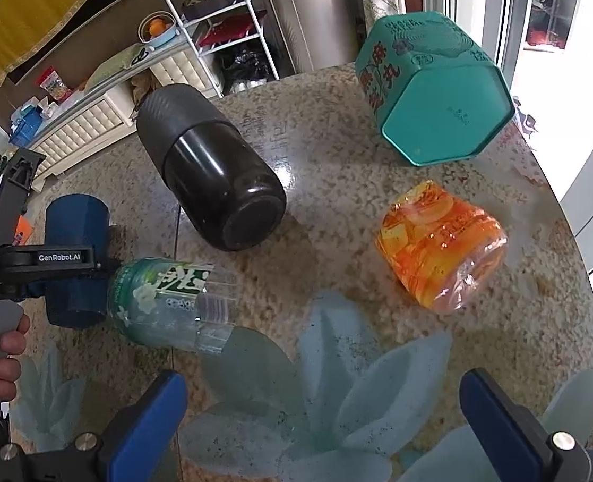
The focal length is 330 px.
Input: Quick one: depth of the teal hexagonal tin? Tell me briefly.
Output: Estimated at 17.3 cm.
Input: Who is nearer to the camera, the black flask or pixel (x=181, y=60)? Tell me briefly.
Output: That would be the black flask.
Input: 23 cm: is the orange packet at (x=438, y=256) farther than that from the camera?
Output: no
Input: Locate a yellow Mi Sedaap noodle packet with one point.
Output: This photo doesn't show any yellow Mi Sedaap noodle packet.
